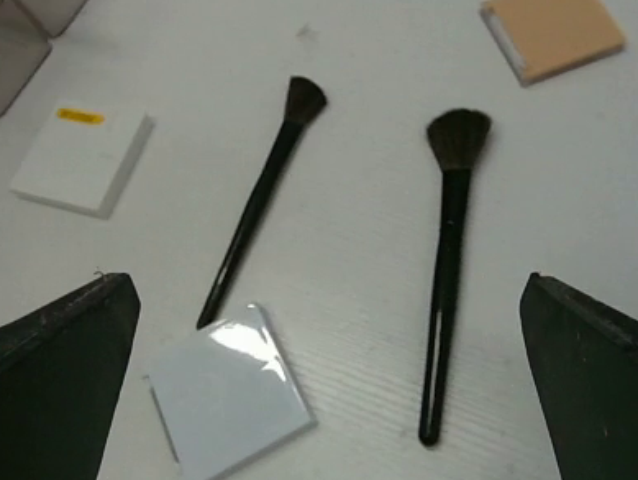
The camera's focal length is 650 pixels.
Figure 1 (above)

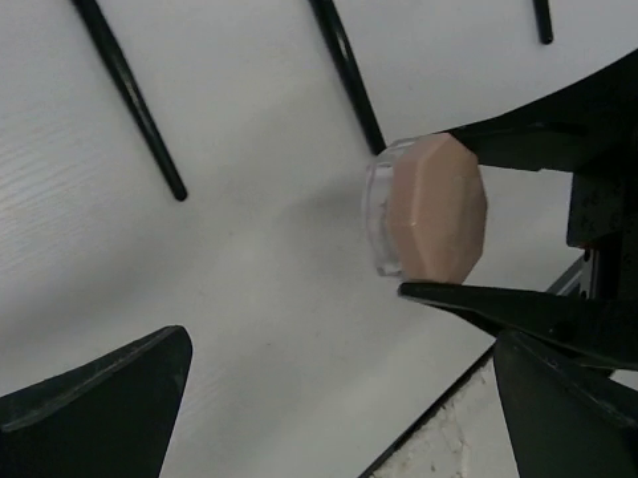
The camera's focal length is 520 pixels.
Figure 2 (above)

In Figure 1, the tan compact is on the right.
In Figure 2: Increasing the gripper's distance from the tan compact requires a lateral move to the left.
